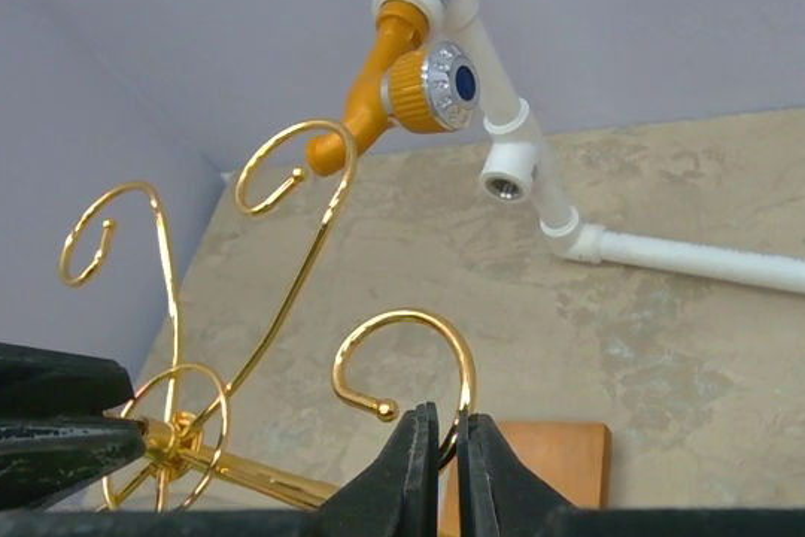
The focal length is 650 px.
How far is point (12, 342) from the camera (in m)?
0.63
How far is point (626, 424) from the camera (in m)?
0.49
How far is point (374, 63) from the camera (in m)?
0.32
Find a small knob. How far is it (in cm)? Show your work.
Pixel: (431, 79)
Endpoints: (382, 94), (475, 83)
Span in the image = sqrt((475 - 382)**2 + (94 - 83)**2) = 94 px
Physical span ~ 4.2 cm
Depth = focal length * physical span / span in the image = 650 * 4.2 / 94 = 29.0 cm
